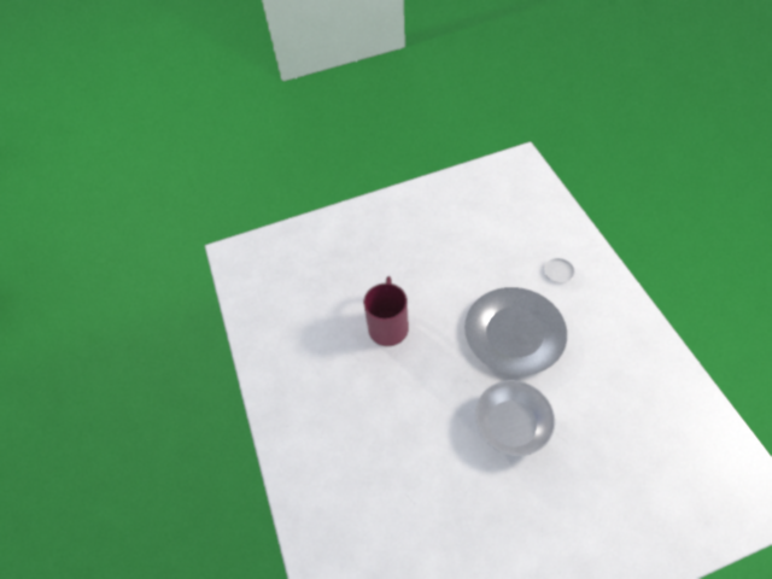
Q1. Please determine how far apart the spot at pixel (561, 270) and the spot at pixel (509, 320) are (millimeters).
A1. About 158mm.

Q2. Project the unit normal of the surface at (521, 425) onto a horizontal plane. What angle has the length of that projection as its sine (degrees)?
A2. About 0°.

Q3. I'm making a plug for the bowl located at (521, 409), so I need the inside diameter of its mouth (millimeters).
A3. About 124mm.

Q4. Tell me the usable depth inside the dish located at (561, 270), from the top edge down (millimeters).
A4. About 7mm.

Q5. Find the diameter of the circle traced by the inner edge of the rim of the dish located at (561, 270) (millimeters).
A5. About 56mm.

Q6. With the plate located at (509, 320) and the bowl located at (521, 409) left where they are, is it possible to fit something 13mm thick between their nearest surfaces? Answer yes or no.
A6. Yes.

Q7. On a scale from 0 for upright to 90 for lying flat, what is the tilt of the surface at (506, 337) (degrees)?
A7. About 90°.

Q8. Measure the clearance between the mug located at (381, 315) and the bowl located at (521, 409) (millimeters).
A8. About 181mm.

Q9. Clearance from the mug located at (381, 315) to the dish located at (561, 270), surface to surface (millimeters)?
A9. About 288mm.

